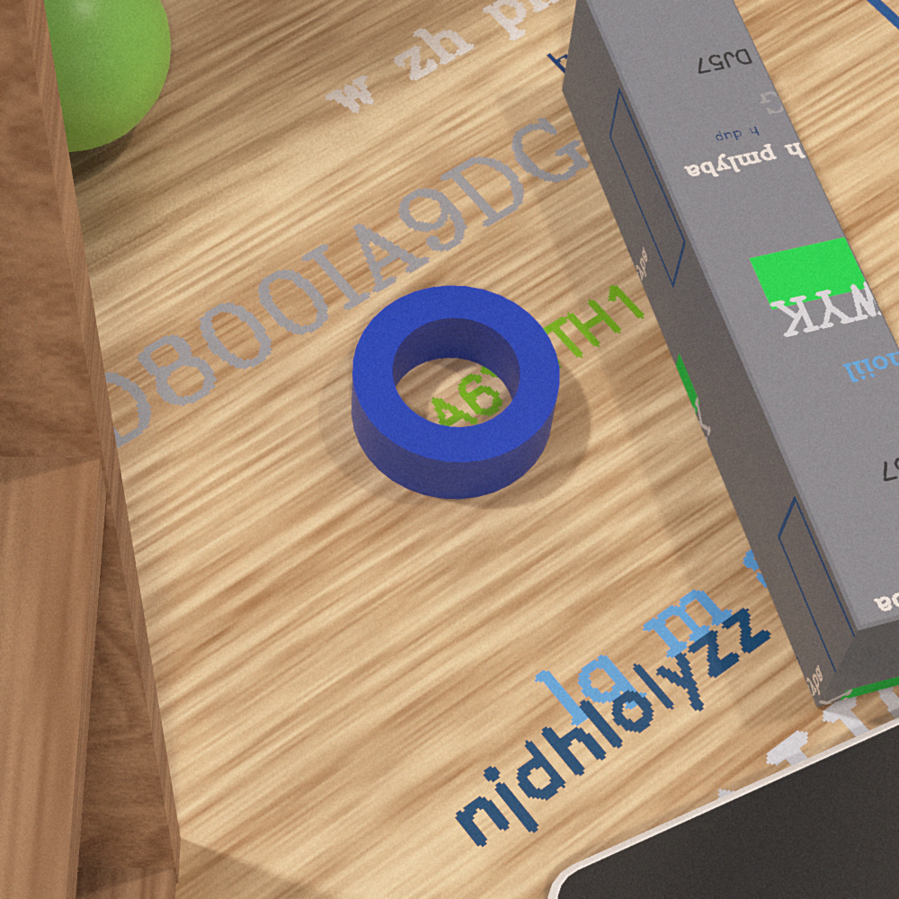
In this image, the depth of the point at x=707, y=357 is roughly 52.0 centimeters.
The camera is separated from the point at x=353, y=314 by 55.0 centimeters.
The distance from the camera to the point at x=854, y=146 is 58.8 centimeters.
